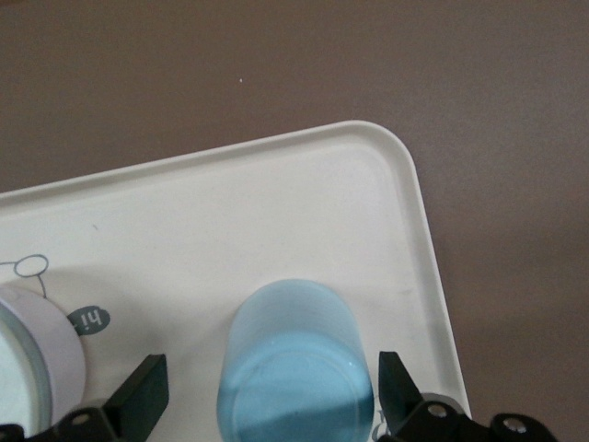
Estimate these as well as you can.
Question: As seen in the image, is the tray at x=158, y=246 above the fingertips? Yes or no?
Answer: Yes.

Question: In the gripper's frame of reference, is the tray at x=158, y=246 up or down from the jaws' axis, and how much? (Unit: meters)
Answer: Up 0.046 meters.

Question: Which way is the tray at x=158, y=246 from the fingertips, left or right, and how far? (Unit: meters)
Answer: Left 0.069 meters.

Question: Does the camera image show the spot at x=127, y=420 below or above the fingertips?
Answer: Below.

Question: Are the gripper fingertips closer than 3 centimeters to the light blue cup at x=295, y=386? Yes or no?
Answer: No.

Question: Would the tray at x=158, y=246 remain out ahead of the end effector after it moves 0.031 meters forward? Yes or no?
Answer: Yes.

